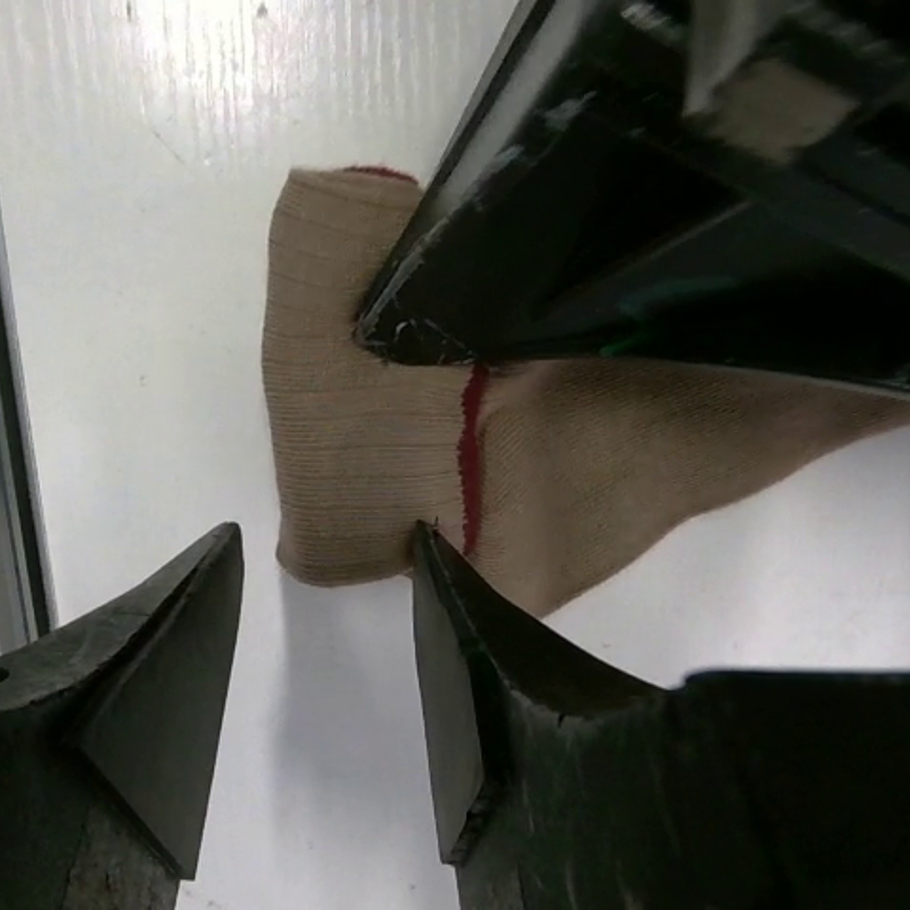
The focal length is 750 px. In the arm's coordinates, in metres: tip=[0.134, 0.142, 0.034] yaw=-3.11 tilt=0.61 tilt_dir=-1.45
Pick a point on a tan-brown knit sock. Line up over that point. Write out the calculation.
Tan-brown knit sock: pixel (603, 454)
Where the gripper would land: (327, 531)
Offset right in the image ≈ 0.059 m
Offset up in the image ≈ 0.013 m
Image right, in the arm's axes = (cos(yaw), sin(yaw)) = (cos(-3.11), sin(-3.11)) = (-1.000, -0.032)
Image up, in the arm's axes = (-sin(yaw), cos(yaw)) = (0.032, -1.000)
Move = offset right × image right + offset up × image up = 0.059 × (-1.000, -0.032) + 0.013 × (0.032, -1.000) = (-0.059, -0.015) m
Goal = tip + move = (0.134, 0.142) + (-0.059, -0.015) = (0.075, 0.127) m
Distance to move = √((-0.059)² + (-0.015)²) = 0.061 m
Lined up to begin with (within 0.02 m)? 0.061 ≥ 0.02, so no
